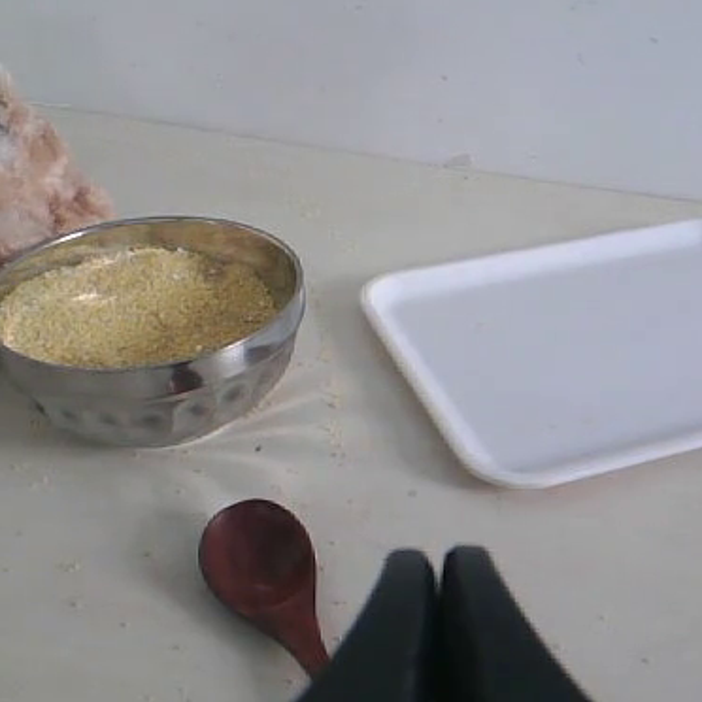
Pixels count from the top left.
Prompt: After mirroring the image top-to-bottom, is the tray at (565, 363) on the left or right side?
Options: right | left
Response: right

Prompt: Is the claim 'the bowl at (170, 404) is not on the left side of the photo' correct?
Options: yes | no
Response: no

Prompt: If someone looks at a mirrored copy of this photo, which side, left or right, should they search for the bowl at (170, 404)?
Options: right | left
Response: right

